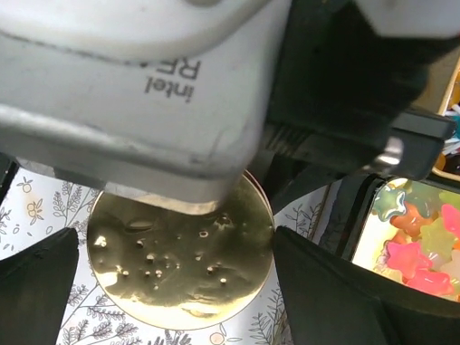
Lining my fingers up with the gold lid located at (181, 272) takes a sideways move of 0.3 centimetres right.
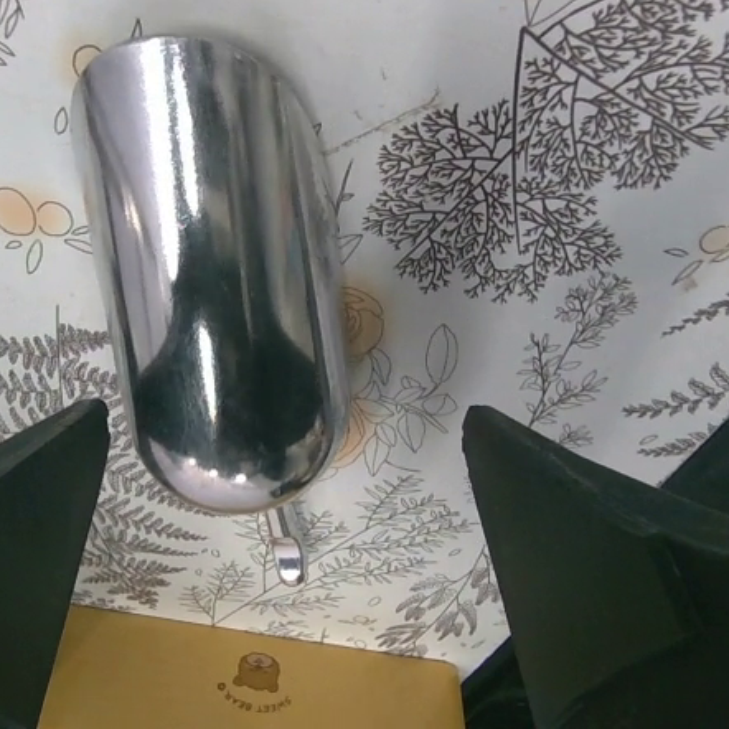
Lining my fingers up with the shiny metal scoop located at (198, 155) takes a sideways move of 1.6 centimetres left.
